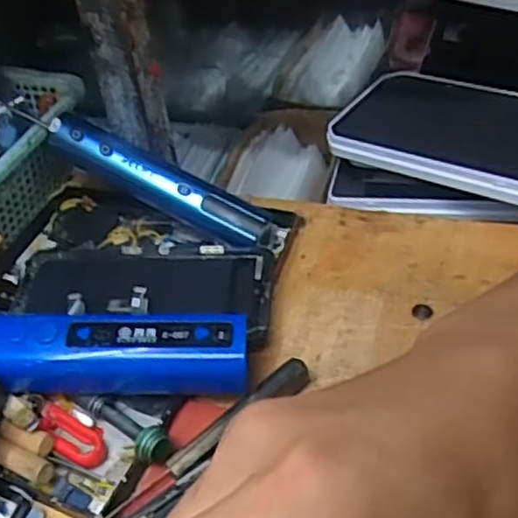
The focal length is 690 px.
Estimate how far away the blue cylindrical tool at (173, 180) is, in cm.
44.3
